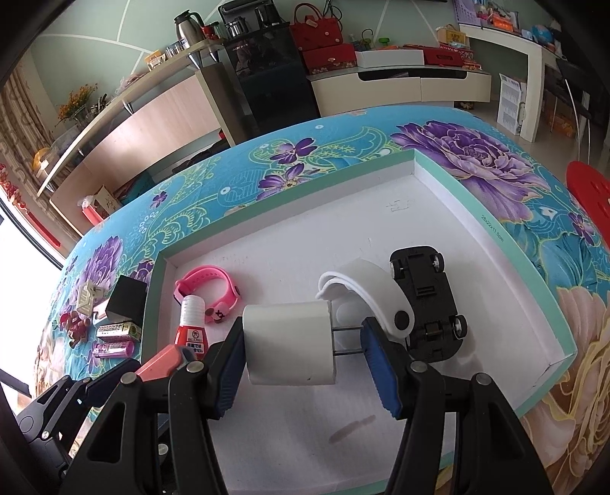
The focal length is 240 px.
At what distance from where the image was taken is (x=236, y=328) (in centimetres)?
10.3

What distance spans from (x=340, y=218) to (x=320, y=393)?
0.478 feet

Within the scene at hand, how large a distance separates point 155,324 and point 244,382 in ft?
0.34

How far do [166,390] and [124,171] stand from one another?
181.1 centimetres

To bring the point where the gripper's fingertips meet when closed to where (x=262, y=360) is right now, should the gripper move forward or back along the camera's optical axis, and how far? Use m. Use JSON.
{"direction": "back", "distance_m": 0.028}

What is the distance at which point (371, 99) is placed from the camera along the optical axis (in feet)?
3.38

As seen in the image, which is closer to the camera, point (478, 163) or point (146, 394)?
point (146, 394)

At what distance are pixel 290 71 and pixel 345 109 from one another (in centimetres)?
37.8

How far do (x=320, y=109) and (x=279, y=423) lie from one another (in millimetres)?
1327

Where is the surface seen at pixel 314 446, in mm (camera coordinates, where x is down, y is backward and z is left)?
(112, -110, -7)

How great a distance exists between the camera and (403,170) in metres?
0.21

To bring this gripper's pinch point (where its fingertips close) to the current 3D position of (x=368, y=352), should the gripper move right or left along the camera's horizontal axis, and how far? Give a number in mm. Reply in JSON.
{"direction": "right", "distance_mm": 30}

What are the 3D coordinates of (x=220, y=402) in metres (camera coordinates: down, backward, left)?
(0.047, -0.065, 0.028)

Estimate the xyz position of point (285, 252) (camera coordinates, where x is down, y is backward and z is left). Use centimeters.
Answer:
(-0.8, -20.2, 1.6)

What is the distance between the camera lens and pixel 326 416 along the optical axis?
0.391 feet

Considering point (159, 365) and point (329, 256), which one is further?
point (329, 256)

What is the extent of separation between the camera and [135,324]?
7.69 inches

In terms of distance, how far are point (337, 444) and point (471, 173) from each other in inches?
10.97

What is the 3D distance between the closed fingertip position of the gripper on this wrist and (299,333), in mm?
30

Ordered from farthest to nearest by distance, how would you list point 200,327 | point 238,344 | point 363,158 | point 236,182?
point 236,182, point 363,158, point 200,327, point 238,344

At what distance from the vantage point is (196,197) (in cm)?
30.6

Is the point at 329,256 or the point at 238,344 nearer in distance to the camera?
the point at 238,344

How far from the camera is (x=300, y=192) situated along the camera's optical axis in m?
0.21

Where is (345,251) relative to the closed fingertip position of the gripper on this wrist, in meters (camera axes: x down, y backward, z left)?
(-0.045, -0.056, -0.032)

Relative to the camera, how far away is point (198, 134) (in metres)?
1.19

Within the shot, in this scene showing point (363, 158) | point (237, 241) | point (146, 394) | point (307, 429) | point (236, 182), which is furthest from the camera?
point (236, 182)

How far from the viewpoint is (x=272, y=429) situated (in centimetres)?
12.2
